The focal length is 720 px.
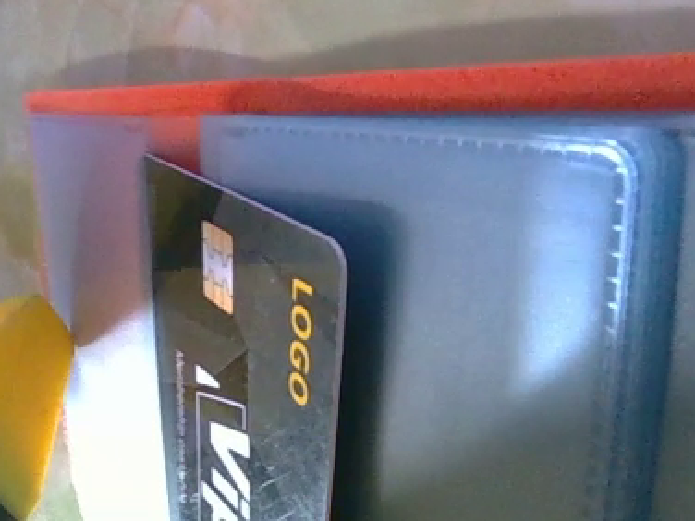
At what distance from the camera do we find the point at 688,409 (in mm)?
62

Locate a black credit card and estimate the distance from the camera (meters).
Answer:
(254, 403), 0.097 meters

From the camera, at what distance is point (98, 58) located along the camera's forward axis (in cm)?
13.6

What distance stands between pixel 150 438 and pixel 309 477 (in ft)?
0.175

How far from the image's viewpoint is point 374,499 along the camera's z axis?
0.087 m

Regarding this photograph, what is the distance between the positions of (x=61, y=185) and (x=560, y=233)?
0.116 metres

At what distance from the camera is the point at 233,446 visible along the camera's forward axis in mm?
103

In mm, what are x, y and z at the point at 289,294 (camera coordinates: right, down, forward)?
(-7, 4, 88)

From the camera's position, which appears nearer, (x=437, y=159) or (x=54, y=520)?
(x=437, y=159)

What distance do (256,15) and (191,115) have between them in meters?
0.018

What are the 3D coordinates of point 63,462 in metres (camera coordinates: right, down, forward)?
(-0.075, 0.053, 0.182)

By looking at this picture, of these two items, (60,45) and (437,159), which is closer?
(437,159)

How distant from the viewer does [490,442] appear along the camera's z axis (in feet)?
0.240

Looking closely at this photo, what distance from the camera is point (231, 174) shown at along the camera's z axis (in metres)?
0.100

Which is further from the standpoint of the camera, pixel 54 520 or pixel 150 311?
pixel 54 520

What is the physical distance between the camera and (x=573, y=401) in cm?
6.6

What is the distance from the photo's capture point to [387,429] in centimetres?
8.4

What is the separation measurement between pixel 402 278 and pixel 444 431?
0.017 metres
